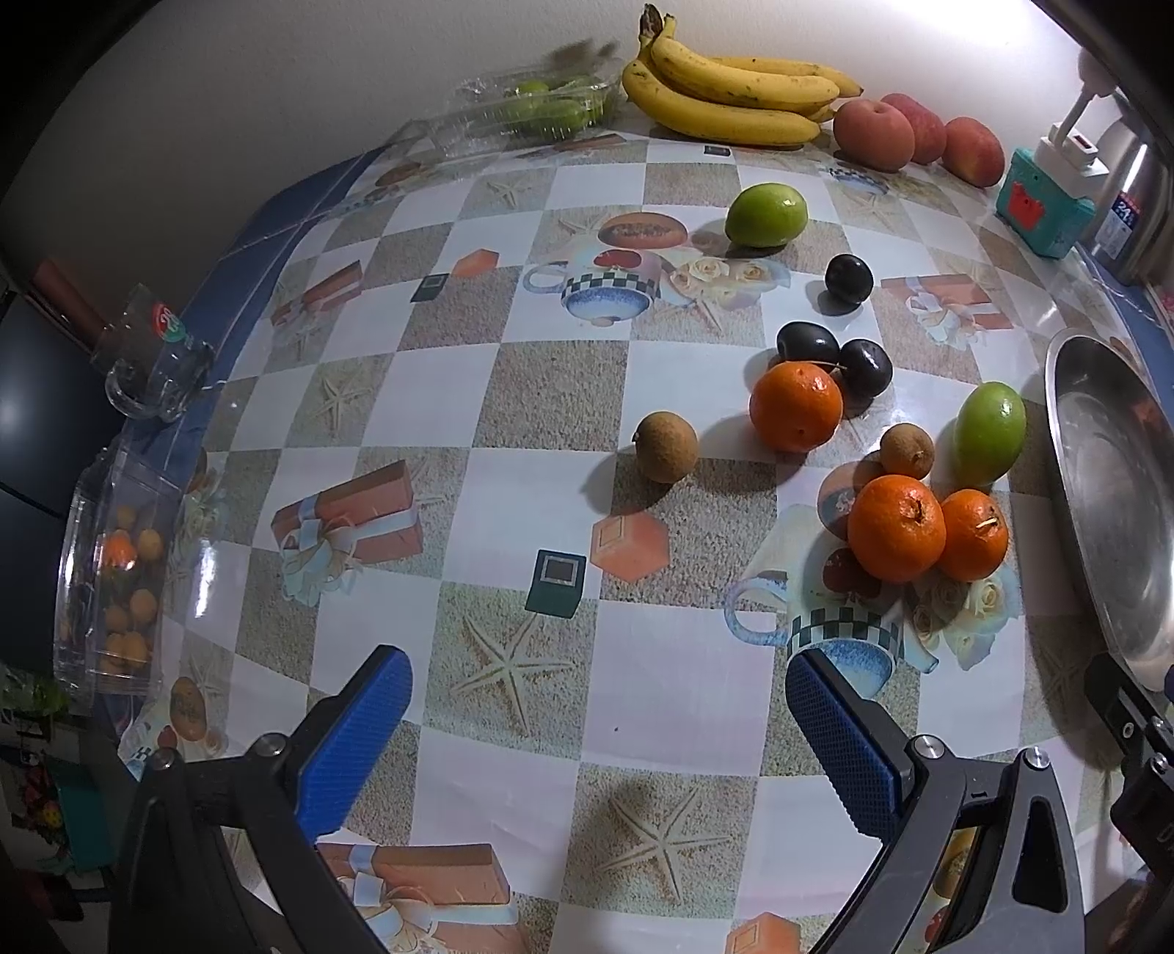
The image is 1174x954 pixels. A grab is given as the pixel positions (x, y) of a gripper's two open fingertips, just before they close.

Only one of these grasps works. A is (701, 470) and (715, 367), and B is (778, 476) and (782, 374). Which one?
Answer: B

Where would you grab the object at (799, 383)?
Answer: [[721, 392], [853, 457]]

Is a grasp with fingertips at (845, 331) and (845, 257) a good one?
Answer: Yes

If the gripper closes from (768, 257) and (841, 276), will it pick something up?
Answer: No

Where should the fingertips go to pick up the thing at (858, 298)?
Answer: [[810, 282], [881, 303]]

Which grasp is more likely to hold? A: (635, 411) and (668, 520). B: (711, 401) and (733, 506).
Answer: A

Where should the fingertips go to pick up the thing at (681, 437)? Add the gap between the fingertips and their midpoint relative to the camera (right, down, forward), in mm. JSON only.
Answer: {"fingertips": [[607, 459], [723, 459]], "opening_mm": 47, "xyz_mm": [28, -23, 176]}

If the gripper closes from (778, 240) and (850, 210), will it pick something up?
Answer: No

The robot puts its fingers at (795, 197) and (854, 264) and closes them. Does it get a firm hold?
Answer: No

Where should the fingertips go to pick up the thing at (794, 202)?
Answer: [[723, 201], [773, 269]]

